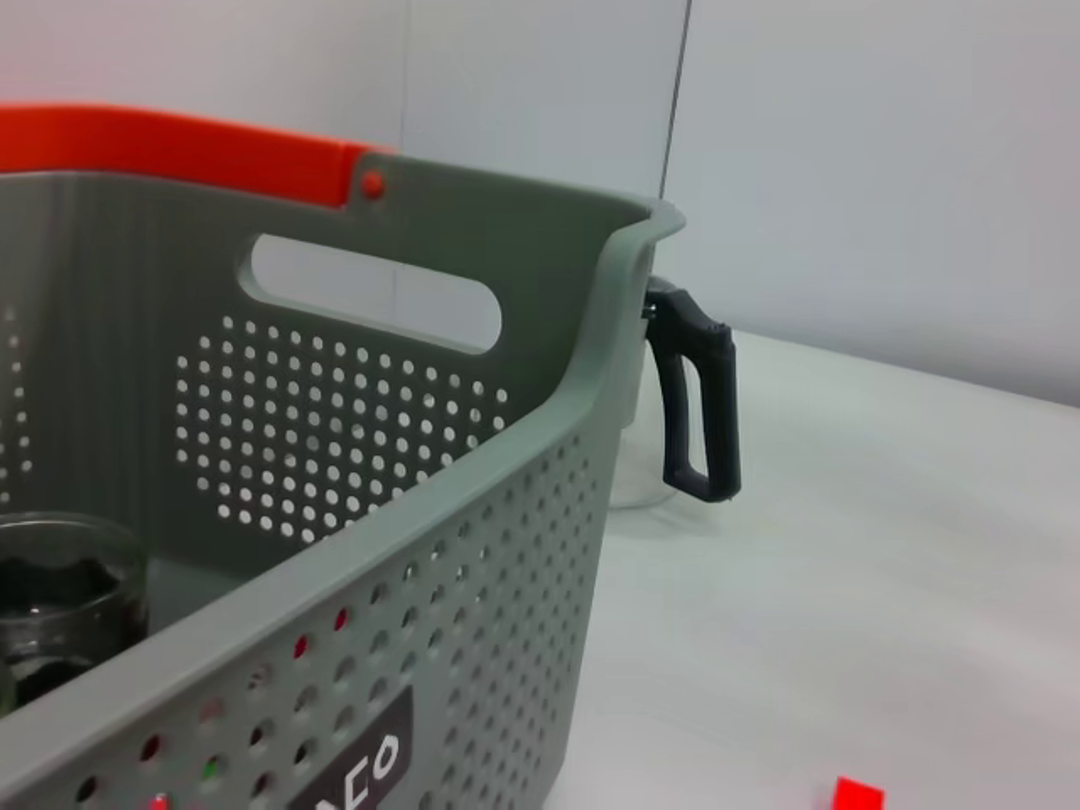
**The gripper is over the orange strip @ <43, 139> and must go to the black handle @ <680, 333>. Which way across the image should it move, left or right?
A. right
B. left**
A

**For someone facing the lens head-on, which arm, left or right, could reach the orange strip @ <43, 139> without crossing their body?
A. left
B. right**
B

